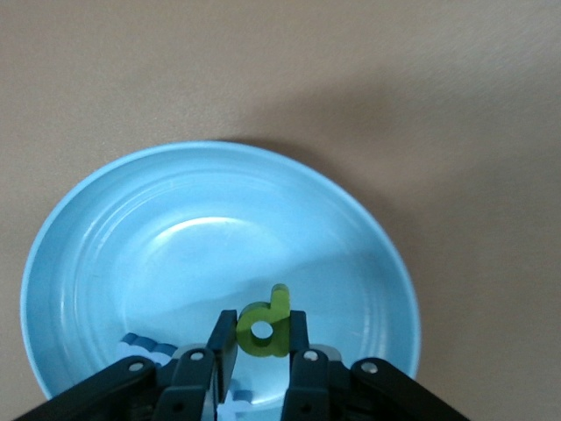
> Depth reading at point (483, 384)? Answer in a sentence.
The distance from the camera to point (483, 384) is 19.5 cm.
> How distant is point (394, 17) from point (204, 300)? Answer in a sentence.
Between point (204, 300) and point (394, 17), the distance is 17.0 cm.
> Identify whichever of point (204, 300) and point (394, 17) lies farther from the camera. Answer in a sentence.
In this photo, of point (204, 300) and point (394, 17), the more distant one is point (204, 300).
> is point (422, 313) closer than 7.6 cm to the camera
Reply YES or NO.
NO
